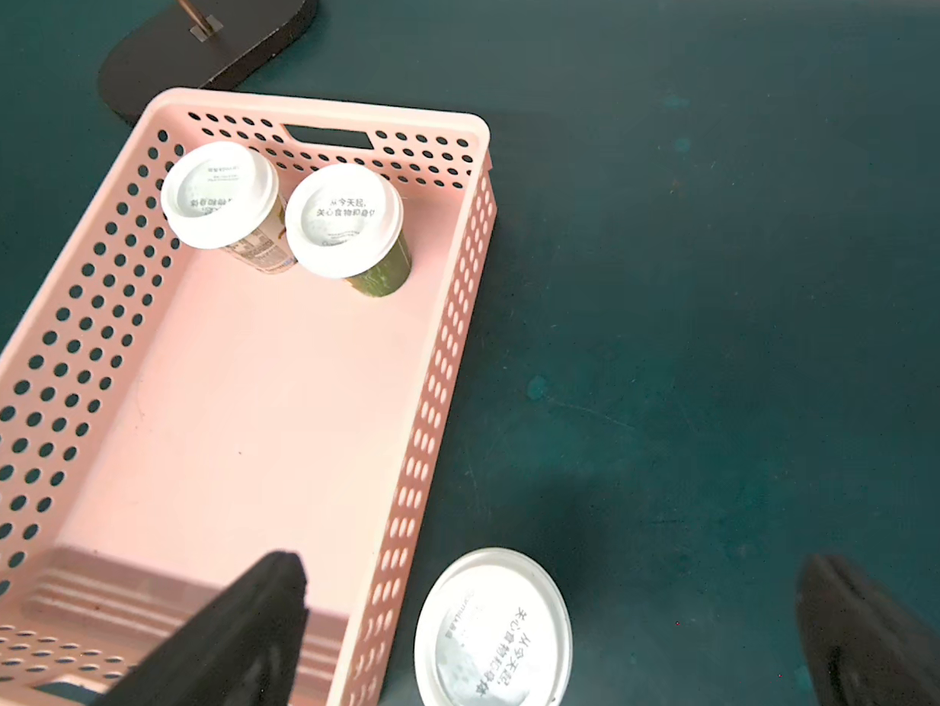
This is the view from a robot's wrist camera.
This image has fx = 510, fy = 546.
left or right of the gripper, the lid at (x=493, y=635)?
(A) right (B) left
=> (B) left
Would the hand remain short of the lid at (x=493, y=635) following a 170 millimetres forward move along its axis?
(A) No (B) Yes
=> (A) No
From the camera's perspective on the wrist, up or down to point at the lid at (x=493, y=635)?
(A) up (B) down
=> (B) down
